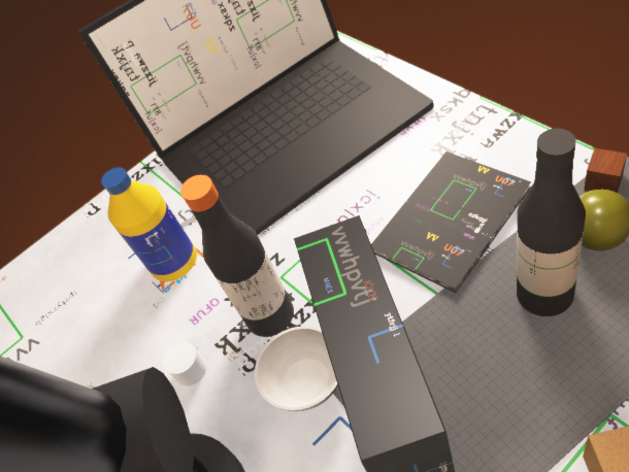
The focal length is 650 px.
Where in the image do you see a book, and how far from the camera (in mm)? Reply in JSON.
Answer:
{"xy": [451, 220], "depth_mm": 780}

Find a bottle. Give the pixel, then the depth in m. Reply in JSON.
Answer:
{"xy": [149, 226], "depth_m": 0.763}

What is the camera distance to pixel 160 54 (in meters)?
0.911

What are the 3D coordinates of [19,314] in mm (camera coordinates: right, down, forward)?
(-392, 105, 871)

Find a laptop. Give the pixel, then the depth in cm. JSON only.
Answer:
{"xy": [250, 78], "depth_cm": 99.6}

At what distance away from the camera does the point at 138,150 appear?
2.063 metres

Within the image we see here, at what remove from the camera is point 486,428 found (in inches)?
24.78

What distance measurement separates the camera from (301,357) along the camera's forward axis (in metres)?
0.720

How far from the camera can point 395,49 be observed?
2.063 meters

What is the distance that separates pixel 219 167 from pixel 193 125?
0.311ft

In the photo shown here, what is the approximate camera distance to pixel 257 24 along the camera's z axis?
96.5 centimetres

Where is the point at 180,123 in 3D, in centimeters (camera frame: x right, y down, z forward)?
(-19.7, -16.6, 96.9)

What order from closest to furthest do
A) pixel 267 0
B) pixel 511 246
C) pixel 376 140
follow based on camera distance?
pixel 511 246 < pixel 376 140 < pixel 267 0

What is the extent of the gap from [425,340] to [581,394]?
0.164 meters

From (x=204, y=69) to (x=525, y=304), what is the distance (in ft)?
1.845

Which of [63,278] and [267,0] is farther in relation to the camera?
[267,0]

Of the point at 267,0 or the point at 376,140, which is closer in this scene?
the point at 376,140

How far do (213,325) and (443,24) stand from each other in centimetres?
160.7

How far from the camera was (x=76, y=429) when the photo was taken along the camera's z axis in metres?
0.411

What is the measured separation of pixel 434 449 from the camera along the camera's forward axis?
1.282 ft
